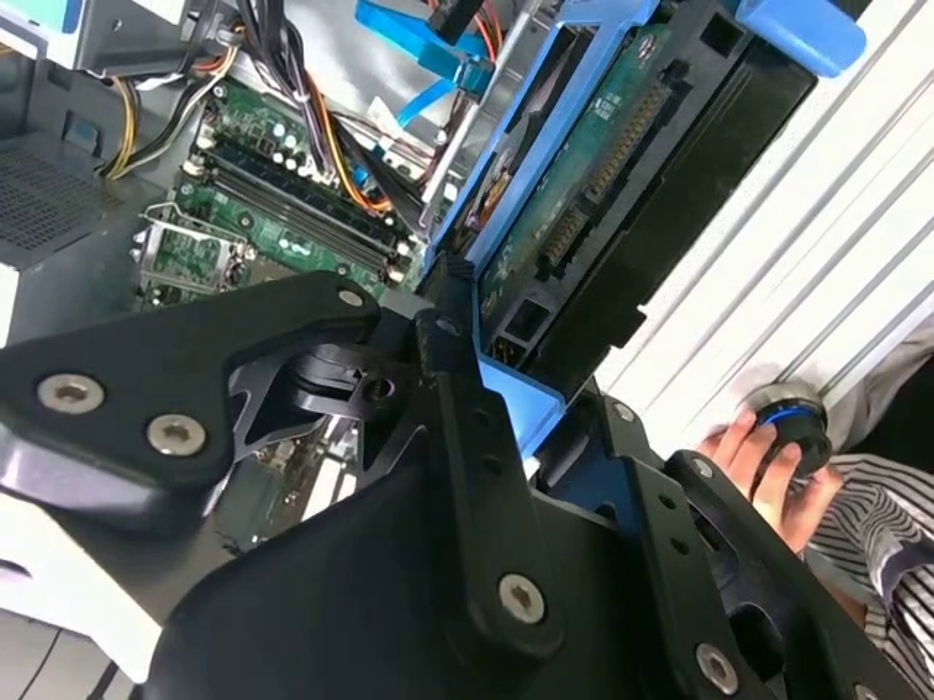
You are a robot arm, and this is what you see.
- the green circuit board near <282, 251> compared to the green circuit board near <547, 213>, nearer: the green circuit board near <547, 213>
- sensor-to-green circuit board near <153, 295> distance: 43.0 cm
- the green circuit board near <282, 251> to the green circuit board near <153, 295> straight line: 10.6 cm
